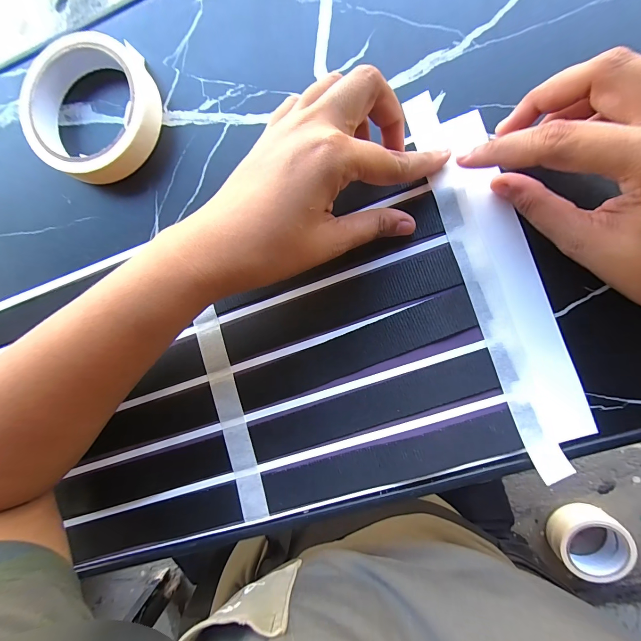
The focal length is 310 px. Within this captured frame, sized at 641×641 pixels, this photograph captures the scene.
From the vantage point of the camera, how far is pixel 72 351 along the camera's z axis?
0.505 feet

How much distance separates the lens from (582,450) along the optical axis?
0.185 meters

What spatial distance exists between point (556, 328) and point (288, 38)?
257 millimetres

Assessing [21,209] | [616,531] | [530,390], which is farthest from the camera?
[616,531]

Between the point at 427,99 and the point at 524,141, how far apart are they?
8.1cm

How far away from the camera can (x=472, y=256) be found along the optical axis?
0.641 ft

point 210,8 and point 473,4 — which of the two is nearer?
point 473,4

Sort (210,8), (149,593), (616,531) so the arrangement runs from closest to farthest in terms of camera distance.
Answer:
(210,8) < (616,531) < (149,593)

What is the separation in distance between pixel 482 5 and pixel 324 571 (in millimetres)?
378

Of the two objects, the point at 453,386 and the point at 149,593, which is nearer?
the point at 453,386

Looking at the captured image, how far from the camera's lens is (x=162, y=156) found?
23.0 centimetres

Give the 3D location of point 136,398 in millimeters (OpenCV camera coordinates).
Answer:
(-128, 55, 218)

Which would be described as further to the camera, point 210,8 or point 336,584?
point 210,8

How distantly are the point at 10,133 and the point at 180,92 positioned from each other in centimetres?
14.2

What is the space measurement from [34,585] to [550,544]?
0.638m

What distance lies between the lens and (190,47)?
0.726ft

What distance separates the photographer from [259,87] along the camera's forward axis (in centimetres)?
21.6

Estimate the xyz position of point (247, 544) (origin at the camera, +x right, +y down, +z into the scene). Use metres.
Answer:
(-0.078, 0.241, 0.337)

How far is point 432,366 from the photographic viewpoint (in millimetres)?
200

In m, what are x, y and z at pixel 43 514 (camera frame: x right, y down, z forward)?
(-0.171, 0.119, 0.193)

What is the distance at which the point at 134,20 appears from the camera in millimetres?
226

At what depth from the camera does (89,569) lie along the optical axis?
0.208m

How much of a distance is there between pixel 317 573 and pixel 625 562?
53.3 cm
